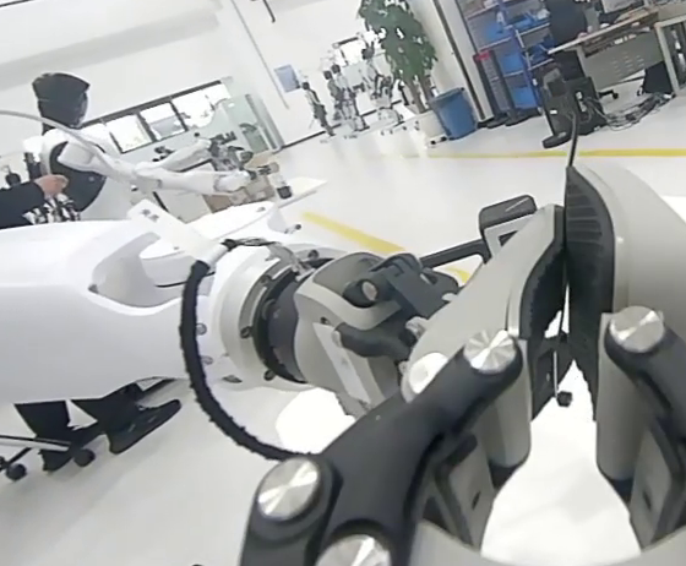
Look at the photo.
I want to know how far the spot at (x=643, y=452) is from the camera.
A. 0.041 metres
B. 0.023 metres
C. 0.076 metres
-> C
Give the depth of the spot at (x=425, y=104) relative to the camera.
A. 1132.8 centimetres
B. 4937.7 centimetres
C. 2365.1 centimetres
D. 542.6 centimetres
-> D
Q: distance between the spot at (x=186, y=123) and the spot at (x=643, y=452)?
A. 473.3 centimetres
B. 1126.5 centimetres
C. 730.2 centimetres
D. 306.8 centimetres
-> C
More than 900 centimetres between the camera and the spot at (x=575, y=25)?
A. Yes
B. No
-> B
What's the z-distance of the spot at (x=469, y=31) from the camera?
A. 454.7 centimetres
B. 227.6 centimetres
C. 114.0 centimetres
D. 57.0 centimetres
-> A
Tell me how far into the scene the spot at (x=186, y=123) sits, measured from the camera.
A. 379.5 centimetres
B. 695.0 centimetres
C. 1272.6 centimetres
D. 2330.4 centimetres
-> B
